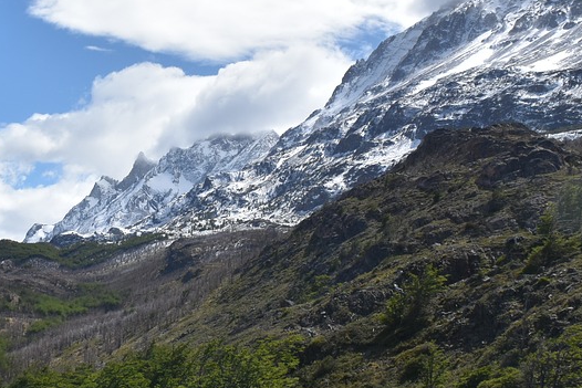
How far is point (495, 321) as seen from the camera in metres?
82.1

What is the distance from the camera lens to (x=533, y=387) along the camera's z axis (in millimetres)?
55344

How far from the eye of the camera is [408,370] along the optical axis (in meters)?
76.7

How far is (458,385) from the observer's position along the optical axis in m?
67.8

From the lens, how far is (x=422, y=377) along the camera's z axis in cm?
7325

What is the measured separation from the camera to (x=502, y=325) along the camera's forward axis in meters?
80.5
